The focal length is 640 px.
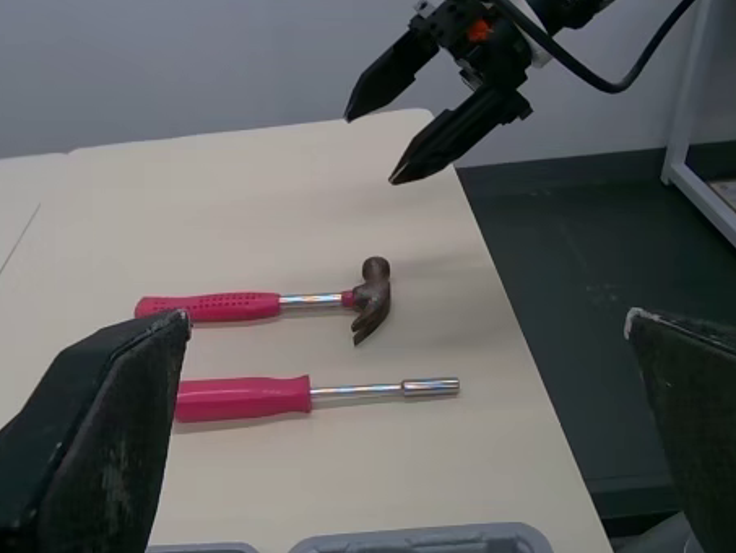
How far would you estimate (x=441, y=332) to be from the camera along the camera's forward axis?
0.42 meters

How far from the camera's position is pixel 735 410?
75mm

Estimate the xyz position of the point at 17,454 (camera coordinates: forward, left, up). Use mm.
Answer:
(61, 34, -17)

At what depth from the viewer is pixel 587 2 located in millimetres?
349

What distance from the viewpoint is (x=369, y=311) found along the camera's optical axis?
42.1cm

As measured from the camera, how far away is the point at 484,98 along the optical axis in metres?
0.35

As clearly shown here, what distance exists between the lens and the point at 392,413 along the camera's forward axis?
370mm

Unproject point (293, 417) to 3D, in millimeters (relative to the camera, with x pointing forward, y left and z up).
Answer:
(371, 43, -82)

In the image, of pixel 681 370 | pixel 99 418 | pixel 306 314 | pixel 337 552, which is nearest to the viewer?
pixel 99 418

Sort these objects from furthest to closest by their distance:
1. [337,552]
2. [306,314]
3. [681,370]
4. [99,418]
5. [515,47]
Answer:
1. [306,314]
2. [515,47]
3. [337,552]
4. [681,370]
5. [99,418]

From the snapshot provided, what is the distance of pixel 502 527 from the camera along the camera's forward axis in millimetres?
283

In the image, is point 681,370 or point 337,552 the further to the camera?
point 337,552

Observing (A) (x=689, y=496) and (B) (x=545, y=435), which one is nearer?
(A) (x=689, y=496)

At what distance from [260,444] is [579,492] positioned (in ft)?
0.56

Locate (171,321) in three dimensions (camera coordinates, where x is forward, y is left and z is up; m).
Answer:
(0.097, 0.030, -0.007)

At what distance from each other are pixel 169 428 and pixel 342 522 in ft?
0.80

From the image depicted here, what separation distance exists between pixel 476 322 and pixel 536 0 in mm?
199

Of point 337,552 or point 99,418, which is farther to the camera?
point 337,552

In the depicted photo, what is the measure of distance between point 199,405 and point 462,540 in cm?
16.5

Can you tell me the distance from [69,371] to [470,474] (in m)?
0.29

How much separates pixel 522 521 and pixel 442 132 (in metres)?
0.21

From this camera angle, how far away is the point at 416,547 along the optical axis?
0.28 metres

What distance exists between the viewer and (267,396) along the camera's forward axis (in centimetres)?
36.3
